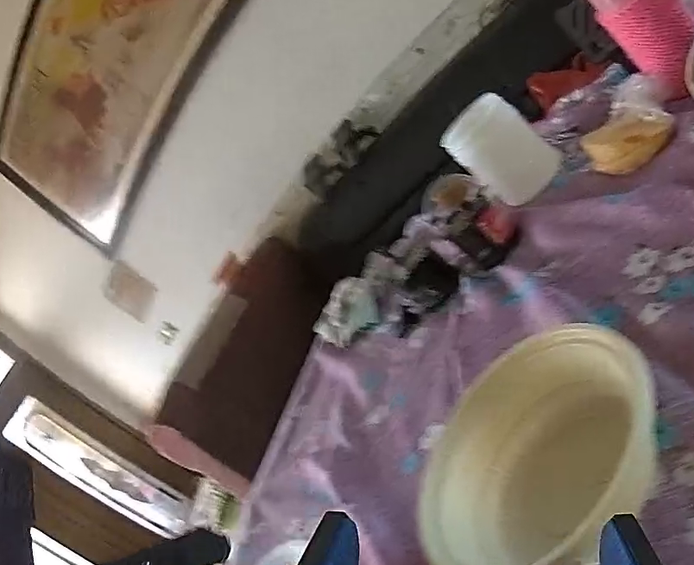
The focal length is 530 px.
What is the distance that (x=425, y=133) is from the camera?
163.4 cm

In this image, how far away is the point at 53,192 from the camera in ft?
8.062

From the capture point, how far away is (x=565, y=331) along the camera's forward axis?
0.262 metres

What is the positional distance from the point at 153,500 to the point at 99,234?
1802mm

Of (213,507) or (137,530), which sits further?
(137,530)

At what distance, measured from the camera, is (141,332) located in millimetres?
2932

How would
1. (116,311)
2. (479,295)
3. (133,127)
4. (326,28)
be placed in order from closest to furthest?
1. (479,295)
2. (326,28)
3. (133,127)
4. (116,311)

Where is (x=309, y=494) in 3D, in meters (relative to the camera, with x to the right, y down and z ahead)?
(-0.048, 0.228, 0.552)

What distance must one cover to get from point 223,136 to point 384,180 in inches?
29.08

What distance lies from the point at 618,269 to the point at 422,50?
1543 mm

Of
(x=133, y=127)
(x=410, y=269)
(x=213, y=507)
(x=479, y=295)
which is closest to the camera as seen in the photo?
(x=479, y=295)

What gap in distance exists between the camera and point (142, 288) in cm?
270.7

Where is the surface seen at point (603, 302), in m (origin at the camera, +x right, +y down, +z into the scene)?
(0.166, 0.010, 0.319)

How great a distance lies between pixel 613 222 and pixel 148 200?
2.300 m

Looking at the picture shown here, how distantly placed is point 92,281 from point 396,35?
6.802ft

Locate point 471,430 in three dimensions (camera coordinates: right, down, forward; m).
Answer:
(0.072, 0.087, 0.297)

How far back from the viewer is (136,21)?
183.1cm

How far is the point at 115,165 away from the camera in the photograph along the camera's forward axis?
226.7 centimetres

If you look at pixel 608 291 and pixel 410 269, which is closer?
pixel 608 291

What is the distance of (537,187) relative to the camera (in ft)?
1.742

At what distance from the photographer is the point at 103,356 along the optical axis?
3.175 meters

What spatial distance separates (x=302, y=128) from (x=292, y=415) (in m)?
1.395

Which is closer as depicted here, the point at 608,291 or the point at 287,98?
the point at 608,291
